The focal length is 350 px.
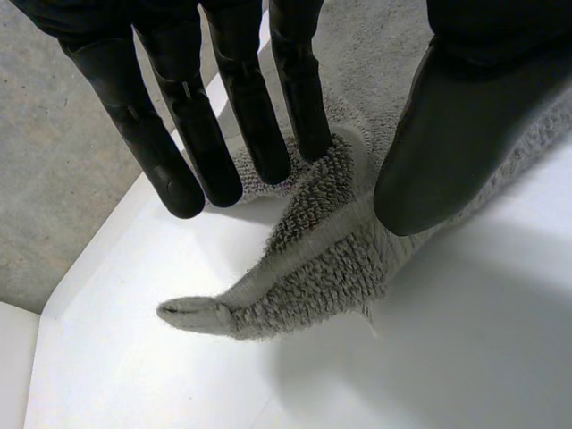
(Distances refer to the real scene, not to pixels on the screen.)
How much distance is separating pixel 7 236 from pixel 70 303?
166mm

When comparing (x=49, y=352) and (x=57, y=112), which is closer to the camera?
(x=49, y=352)

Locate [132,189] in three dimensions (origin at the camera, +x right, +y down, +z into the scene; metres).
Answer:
(-0.261, -0.048, 0.592)

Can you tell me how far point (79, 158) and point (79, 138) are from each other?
3.3cm

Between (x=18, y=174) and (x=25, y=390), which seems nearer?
(x=25, y=390)

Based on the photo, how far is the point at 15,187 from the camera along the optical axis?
0.531 metres

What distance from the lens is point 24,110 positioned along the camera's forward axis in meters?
0.515

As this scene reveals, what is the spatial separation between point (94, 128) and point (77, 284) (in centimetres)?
25.0

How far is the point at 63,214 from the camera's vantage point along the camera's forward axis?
1.877 ft

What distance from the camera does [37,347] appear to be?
0.484 meters

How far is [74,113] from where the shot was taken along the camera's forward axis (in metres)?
0.547

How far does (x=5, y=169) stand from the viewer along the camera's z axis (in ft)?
1.706

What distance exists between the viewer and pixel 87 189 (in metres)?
0.581

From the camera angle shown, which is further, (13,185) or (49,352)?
(13,185)

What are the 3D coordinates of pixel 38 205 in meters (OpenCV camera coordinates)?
(-0.393, -0.020, 0.552)

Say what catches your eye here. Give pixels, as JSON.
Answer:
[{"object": "white counter", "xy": [447, 358]}, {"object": "towel", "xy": [313, 258]}]

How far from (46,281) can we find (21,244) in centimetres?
7.3

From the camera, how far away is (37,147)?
1.750ft
